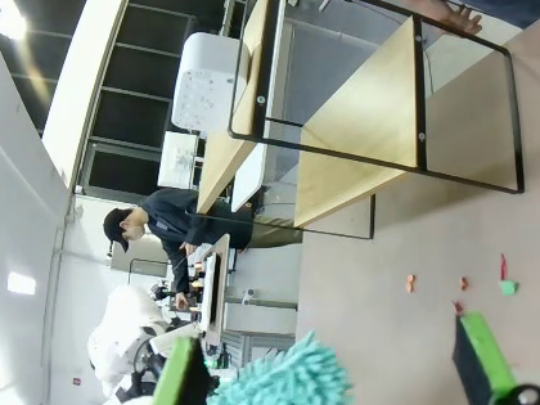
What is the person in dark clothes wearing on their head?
A black cap
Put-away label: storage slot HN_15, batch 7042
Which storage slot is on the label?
The label gives storage slot HN_15.
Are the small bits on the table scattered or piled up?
They are scattered across the table.
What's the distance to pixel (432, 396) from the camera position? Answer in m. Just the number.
0.61
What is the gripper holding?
A fluffy turquoise duster
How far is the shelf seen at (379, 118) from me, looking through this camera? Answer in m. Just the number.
0.56
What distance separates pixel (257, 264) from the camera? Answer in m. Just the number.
3.53
